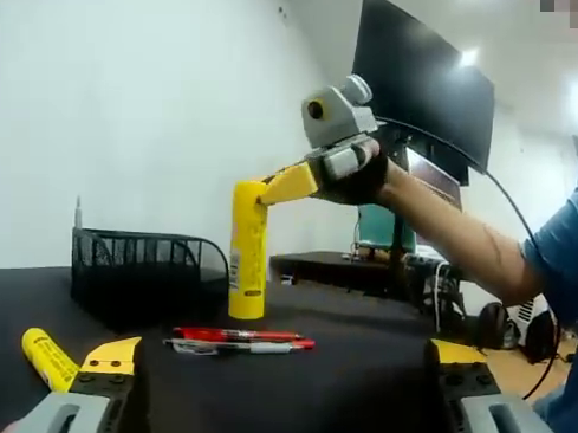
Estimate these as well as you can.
Q1. In this picture, how far from the camera is the yellow glue stick at pixel x=248, y=249 (millimeters)? A rough figure will do. Answer in a sentence.
A1. I'd say 193 mm.

Q2. What's the depth of pixel x=330, y=265 in this frame (millimeters)? A rough figure will do. Tell me briefly.
A2. Depth: 1179 mm.

Q3. nearer the camera? the dark monitor at pixel x=423, y=85 or the low bench at pixel x=333, y=267
Answer in a sentence.
A3. The dark monitor is nearer.

